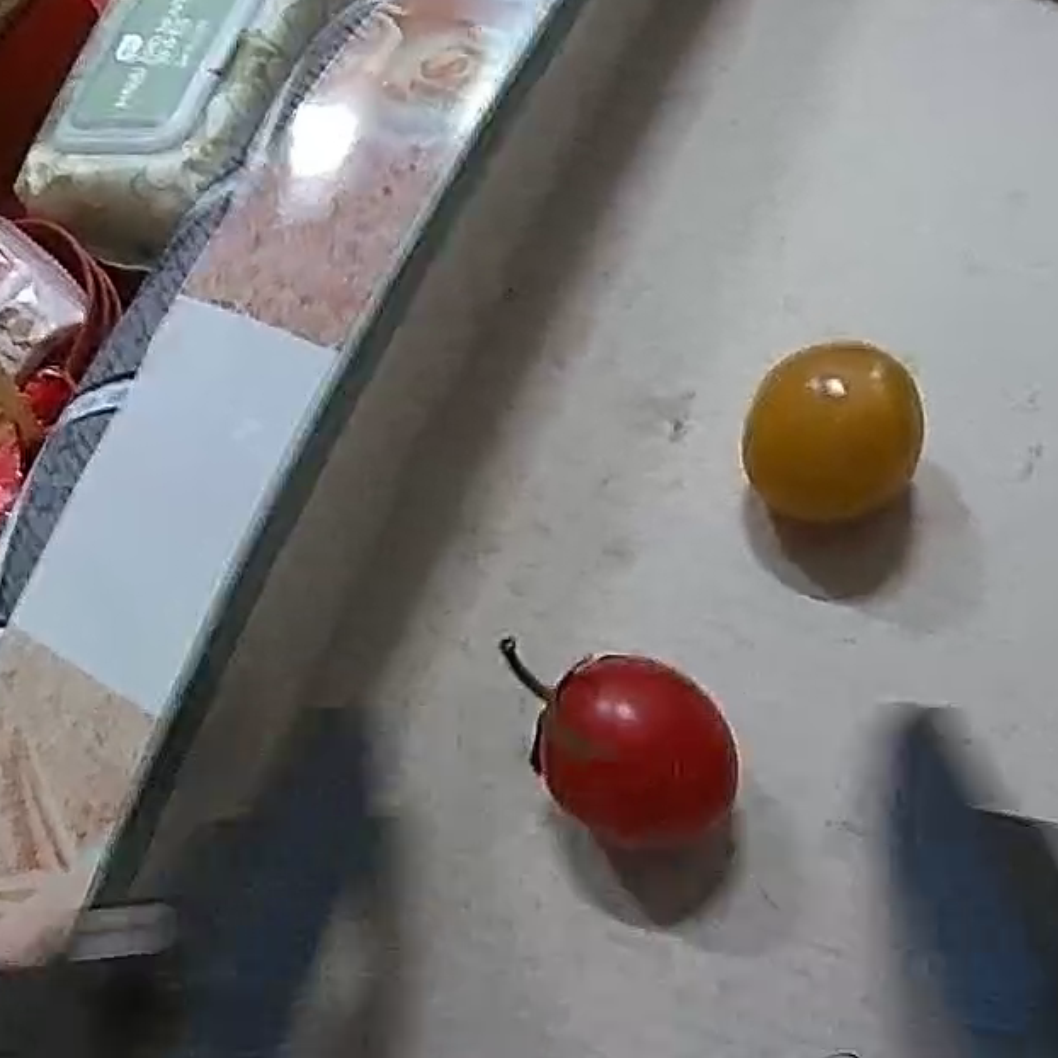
Operator: If the picture were mirrored vertically, on which side of the yellow tomato located at [832, 429] would the red cherry tomato located at [637, 752] show up, right or left?
Robot: left
Operator: Suppose the image is mirrored top-to-bottom; is the yellow tomato located at [832, 429] then positioned lower in it than the red cherry tomato located at [637, 752]?
Robot: yes
Operator: If this photo were flipped upside down, would the yellow tomato located at [832, 429] appear above the red cherry tomato located at [637, 752]?
Robot: no
Operator: If the red cherry tomato located at [637, 752] is dragged toward the yellow tomato located at [832, 429], which side of the red cherry tomato located at [637, 752] trails, right or left?
Robot: left
